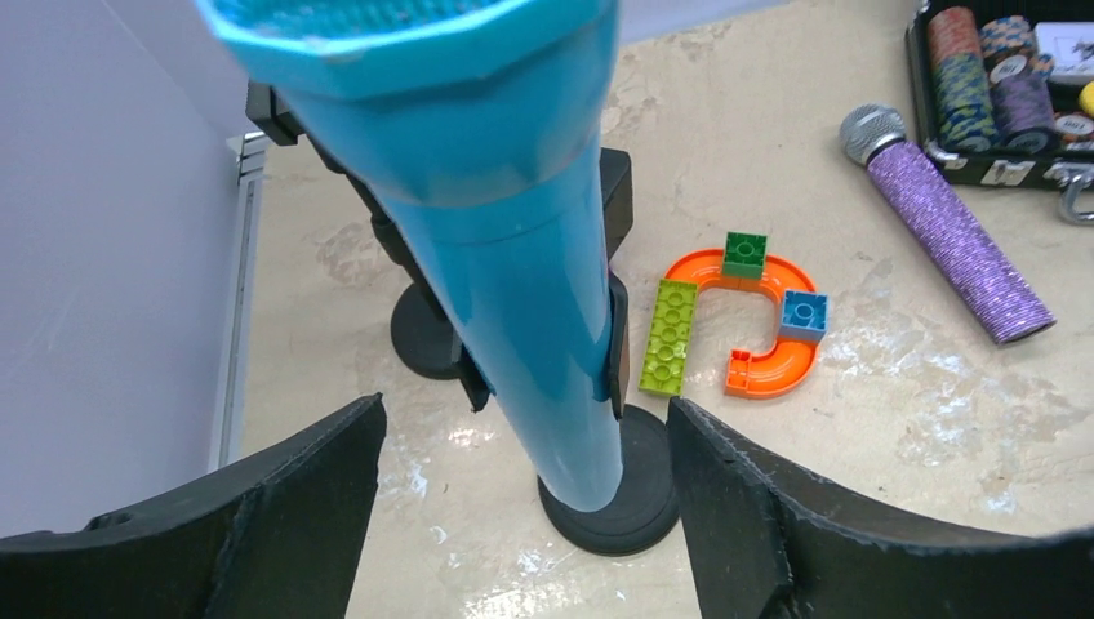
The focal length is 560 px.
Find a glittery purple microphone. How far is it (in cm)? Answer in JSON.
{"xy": [990, 284], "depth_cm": 40.6}
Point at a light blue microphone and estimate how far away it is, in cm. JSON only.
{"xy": [445, 90], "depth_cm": 5.5}
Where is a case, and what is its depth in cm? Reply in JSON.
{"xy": [1058, 170], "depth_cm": 44.1}
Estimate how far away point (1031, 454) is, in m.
0.375
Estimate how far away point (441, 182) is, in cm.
6.6
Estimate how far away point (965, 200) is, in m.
0.479
